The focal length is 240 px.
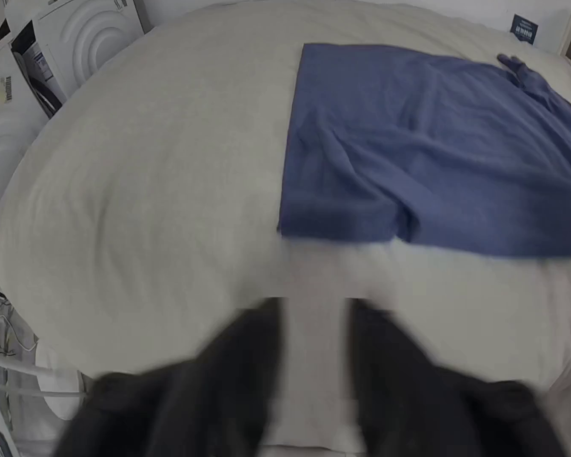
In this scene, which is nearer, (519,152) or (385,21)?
(519,152)

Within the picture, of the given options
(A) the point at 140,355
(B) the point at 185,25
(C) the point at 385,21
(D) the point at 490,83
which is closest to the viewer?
(A) the point at 140,355

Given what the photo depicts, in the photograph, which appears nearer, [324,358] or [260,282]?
[324,358]

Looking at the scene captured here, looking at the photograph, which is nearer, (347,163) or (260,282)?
(260,282)

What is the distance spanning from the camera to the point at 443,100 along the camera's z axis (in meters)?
0.24

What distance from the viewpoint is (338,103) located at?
0.832 feet

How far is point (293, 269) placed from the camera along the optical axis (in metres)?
0.17

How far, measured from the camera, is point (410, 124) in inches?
8.89

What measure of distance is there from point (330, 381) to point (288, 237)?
0.11m

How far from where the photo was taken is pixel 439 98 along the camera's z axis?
0.24 meters

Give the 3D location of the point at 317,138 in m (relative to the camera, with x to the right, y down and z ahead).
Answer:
(0.031, -0.090, 0.229)

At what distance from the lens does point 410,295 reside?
150mm

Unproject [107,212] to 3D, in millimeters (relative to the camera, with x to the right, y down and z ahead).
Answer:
(-197, -11, 223)

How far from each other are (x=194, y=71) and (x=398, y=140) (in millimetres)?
361

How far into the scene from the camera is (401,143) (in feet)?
0.69

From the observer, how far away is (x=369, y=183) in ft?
0.62

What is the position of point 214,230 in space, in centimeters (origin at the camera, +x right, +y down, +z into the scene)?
(-5.9, 0.3, 19.6)

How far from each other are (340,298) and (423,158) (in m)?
0.16

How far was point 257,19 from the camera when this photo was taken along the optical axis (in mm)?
480

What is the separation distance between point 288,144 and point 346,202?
0.289 feet

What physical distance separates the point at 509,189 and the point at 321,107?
0.23 metres

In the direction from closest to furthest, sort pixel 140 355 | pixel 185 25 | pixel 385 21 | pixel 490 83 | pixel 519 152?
pixel 140 355
pixel 519 152
pixel 490 83
pixel 385 21
pixel 185 25

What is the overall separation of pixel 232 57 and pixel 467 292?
18.67 inches
